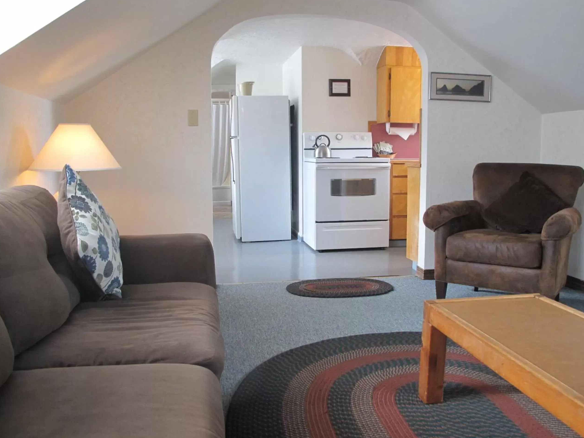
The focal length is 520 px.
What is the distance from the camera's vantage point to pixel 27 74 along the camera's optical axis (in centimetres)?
228

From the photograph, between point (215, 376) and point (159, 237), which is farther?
point (159, 237)

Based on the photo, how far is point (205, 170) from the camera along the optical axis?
139 inches

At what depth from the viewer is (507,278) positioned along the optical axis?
302cm

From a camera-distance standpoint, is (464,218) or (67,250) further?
(464,218)

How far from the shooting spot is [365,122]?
5.95 metres

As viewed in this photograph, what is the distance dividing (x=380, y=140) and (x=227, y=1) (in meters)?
3.08

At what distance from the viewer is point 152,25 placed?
113 inches

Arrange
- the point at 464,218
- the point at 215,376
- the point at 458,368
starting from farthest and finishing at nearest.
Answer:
the point at 464,218 > the point at 458,368 > the point at 215,376

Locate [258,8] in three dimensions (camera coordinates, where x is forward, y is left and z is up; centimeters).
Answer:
(352, 23, 144)

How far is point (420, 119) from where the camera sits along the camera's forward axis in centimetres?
442

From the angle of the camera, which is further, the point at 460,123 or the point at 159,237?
the point at 460,123

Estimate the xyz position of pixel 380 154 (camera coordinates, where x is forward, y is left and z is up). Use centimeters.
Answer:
(586, -101, 73)

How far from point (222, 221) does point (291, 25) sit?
3.49m

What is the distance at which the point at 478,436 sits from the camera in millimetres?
1713

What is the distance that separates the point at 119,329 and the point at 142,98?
2191 millimetres

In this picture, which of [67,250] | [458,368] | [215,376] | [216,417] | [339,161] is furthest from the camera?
[339,161]

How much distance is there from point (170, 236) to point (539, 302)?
5.17 feet

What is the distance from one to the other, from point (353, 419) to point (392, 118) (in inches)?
168

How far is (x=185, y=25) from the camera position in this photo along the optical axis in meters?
3.38

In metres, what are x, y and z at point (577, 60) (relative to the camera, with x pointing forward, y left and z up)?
(3.11, -1.71, 0.95)

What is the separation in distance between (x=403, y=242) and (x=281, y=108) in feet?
6.47

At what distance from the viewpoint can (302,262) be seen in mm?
4602
